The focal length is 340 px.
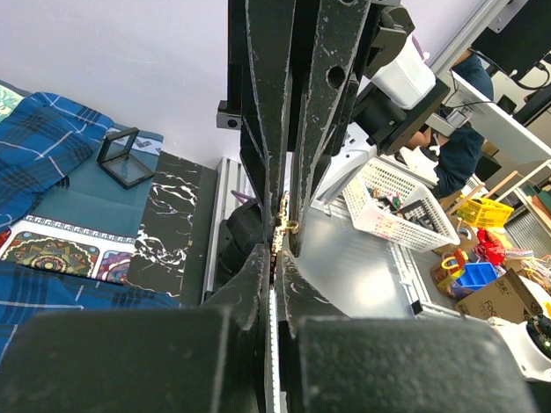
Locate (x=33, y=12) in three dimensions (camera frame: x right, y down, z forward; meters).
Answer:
(-0.424, -0.341, 0.604)

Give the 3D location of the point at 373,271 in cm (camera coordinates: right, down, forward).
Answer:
(24.1, 16.1, 83.8)

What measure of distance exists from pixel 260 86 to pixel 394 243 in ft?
2.994

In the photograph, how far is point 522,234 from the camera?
3692mm

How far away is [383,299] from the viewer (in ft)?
2.579

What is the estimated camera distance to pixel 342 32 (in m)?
0.143

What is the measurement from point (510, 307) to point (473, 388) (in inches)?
99.87

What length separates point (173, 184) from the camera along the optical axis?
0.703m

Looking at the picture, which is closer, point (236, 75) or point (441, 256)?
point (236, 75)

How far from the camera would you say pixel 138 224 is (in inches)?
23.28

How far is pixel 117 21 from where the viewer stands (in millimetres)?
623

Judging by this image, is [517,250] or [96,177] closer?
[96,177]

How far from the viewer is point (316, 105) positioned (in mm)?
150

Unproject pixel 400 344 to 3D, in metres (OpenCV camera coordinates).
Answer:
(0.012, 0.013, 0.032)

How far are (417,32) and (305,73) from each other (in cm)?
63.8

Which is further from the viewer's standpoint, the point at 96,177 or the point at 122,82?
the point at 122,82

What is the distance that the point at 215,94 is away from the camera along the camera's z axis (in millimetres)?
731

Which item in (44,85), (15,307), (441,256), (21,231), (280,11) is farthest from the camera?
(441,256)

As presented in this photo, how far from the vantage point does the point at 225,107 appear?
0.678 ft

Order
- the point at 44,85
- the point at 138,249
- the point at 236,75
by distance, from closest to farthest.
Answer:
the point at 236,75, the point at 138,249, the point at 44,85

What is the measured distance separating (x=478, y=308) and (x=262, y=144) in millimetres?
2579

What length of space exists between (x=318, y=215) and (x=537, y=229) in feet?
12.467

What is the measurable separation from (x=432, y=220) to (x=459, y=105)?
1.116 ft
